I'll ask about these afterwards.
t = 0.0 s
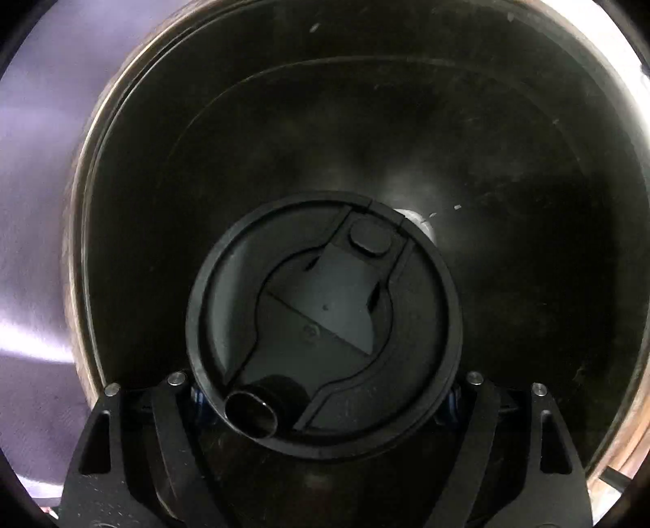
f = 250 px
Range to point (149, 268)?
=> 88 millimetres.
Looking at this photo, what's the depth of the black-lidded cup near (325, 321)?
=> 66 millimetres.
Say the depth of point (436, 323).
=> 68 millimetres.
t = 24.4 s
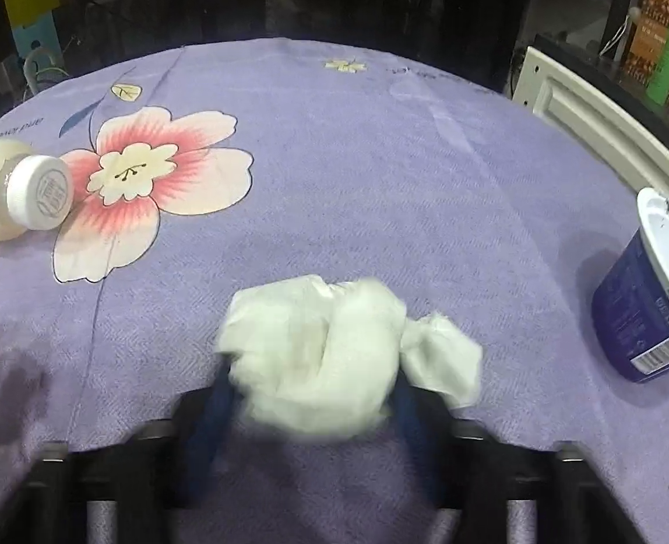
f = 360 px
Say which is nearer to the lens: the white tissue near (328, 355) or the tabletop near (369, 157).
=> The white tissue.
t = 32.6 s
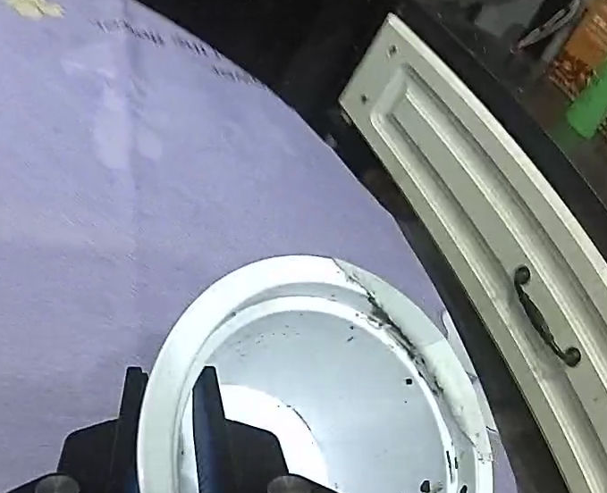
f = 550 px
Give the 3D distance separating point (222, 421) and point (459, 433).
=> 68 millimetres.
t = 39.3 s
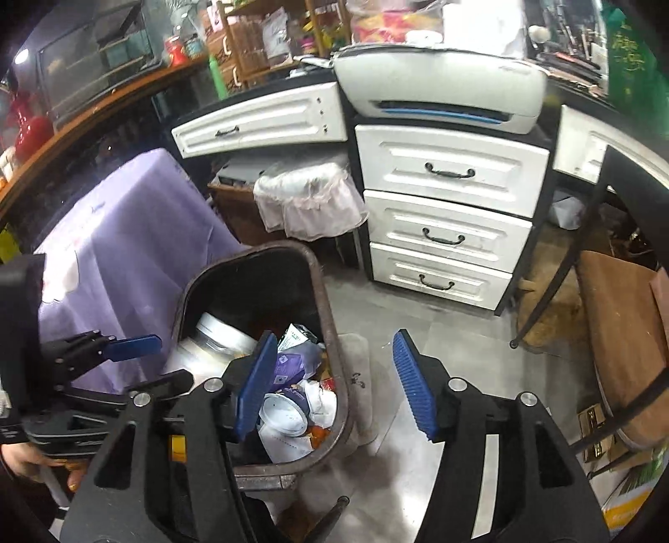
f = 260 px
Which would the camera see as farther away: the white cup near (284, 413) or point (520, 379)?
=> Point (520, 379).
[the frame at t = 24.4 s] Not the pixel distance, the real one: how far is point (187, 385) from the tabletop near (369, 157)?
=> 158 millimetres.
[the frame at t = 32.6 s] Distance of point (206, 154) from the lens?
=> 268 millimetres.
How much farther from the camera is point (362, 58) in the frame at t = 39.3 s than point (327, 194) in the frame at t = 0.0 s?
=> 268 millimetres.
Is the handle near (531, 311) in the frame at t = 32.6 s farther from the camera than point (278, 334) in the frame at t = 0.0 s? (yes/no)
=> Yes.
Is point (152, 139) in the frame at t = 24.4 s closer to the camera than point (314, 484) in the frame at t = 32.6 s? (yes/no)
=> No.
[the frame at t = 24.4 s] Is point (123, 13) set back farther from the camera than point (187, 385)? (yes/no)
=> Yes.
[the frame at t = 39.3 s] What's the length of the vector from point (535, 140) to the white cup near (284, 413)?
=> 689 millimetres.
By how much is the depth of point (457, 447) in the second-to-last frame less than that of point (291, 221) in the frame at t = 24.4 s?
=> 37 millimetres.
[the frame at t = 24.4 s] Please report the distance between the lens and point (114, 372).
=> 116 millimetres.
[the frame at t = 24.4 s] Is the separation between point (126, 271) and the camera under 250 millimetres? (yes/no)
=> Yes.
